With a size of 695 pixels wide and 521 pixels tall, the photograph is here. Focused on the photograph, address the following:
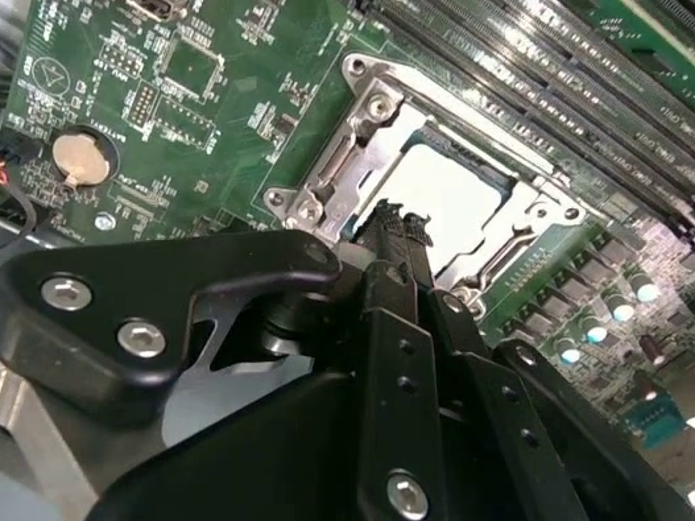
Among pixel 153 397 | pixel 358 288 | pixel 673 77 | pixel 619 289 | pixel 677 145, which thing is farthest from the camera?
pixel 619 289

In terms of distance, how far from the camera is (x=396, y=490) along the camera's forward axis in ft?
0.20

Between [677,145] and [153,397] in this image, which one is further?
[677,145]

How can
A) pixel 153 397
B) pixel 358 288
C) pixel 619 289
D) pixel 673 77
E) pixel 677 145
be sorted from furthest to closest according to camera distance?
1. pixel 619 289
2. pixel 677 145
3. pixel 673 77
4. pixel 358 288
5. pixel 153 397

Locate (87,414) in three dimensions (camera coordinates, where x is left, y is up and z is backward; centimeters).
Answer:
(3.4, -2.0, -6.8)

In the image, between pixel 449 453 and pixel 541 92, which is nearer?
pixel 449 453

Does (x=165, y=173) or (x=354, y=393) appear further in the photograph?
(x=165, y=173)

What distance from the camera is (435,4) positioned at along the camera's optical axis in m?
0.15

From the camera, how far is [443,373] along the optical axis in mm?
105

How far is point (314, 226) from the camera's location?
7.68 inches

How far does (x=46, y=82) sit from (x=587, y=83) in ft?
0.58

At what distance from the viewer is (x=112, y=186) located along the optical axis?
0.647 ft

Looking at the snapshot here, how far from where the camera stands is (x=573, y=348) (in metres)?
0.22

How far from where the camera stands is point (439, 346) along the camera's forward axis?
0.356ft

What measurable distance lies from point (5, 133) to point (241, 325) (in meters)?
0.14

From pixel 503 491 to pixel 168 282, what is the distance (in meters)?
0.06

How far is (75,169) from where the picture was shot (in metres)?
0.19

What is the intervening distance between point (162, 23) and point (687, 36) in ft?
0.53

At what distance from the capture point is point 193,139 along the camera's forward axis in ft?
0.61

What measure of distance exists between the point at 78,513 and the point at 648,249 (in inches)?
7.99

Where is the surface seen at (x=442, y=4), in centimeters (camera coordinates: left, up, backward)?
(-2.8, 7.5, -15.4)

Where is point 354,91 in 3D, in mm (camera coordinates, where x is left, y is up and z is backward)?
(-2, 55, -171)

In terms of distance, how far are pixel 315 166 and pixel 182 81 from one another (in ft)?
0.17
